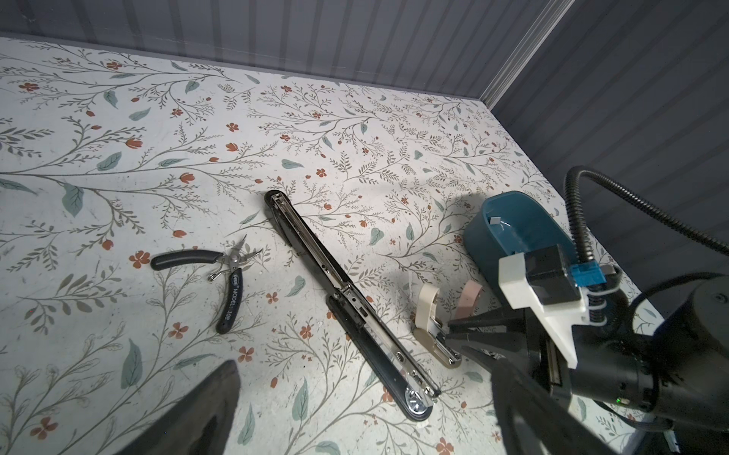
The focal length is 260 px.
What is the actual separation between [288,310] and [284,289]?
22 millimetres

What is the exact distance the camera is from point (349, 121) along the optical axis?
0.489 m

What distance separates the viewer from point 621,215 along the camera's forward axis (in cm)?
60.1

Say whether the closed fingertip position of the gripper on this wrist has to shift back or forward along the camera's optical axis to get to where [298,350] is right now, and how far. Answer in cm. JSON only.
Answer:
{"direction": "forward", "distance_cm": 16.3}

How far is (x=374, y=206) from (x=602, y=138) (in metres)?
0.620

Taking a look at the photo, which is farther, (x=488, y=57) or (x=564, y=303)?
(x=488, y=57)

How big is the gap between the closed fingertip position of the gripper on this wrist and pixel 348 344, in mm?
196

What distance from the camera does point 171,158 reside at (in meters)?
0.317

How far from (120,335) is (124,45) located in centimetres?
44.4

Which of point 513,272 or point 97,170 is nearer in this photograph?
point 513,272

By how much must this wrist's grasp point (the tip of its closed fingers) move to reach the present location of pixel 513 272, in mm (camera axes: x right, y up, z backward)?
(113, 19, -99)

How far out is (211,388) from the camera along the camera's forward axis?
0.078m

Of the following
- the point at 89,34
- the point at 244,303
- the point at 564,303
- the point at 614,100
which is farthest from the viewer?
the point at 614,100

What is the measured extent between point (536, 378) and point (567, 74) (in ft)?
2.462

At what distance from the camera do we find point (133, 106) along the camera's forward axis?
0.336 meters

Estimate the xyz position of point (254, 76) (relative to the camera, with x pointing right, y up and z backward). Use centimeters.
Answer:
(-19.9, 25.4, -46.0)

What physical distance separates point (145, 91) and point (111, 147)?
108mm

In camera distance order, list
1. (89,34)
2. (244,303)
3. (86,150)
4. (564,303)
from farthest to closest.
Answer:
(89,34) > (86,150) > (244,303) > (564,303)

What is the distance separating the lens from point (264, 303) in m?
0.269

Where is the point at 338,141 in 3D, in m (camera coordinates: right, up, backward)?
(-0.047, 0.139, -0.448)

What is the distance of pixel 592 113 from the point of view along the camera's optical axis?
2.042 ft

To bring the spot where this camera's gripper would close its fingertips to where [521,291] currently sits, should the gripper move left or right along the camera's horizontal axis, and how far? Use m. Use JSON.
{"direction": "right", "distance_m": 0.115}

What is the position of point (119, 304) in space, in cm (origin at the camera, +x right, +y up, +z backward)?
(-21.8, -6.4, -22.6)

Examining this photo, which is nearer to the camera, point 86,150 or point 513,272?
point 513,272

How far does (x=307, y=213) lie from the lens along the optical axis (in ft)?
1.138

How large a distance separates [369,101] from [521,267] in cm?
47.2

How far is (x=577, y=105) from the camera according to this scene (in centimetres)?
64.6
